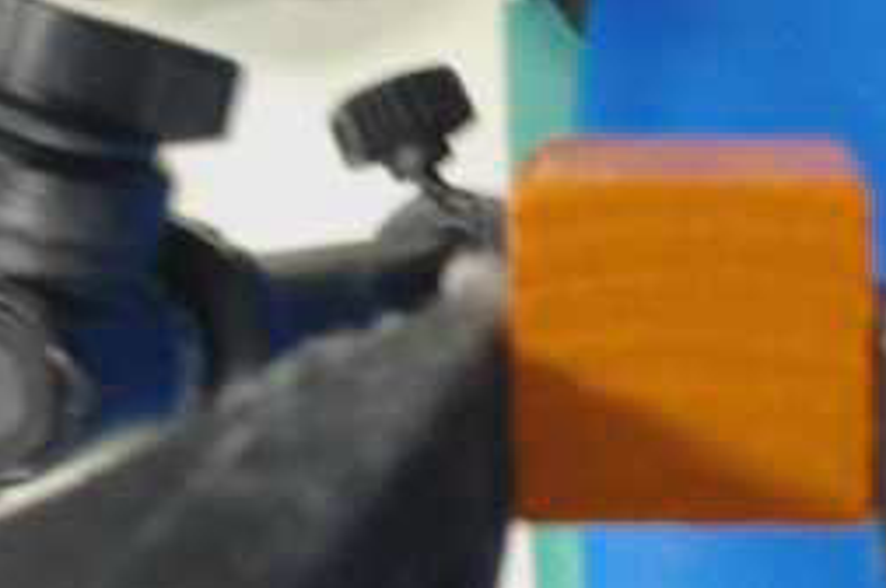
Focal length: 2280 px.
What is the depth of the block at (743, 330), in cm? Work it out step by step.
Real span ≈ 2.4 cm
Edge pixels: (509, 330), (877, 330)
Span in the image = 877 − 509 = 368 px
Depth = focal length × real span / span in the image = 2280 × 2.4 / 368 = 14.9 cm
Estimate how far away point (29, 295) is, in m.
0.270
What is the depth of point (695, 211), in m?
0.150
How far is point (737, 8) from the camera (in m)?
0.395
